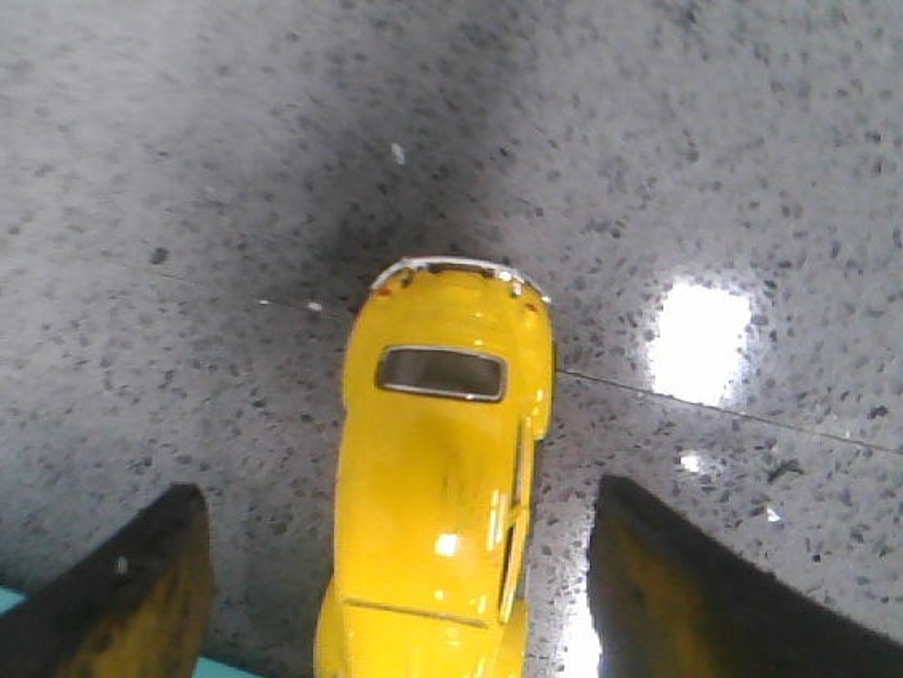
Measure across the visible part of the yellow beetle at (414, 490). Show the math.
Real size ≈ 3.9 cm
Opposite edges: (338, 482), (529, 503)
Size in pixels = √((529 − 338)² + (503 − 482)²) = 192 px
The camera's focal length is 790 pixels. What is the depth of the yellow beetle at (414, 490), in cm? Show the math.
Depth = focal length × real size ÷ size in pixels = 790 × 3.9 ÷ 192 = 16.0 cm
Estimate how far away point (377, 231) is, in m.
0.188
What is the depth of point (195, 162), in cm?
19.3
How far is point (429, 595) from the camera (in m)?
0.153
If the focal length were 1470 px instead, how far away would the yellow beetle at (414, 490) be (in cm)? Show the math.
Depth = focal length × real size ÷ size in pixels = 1470 × 3.9 ÷ 192 = 29.9 cm
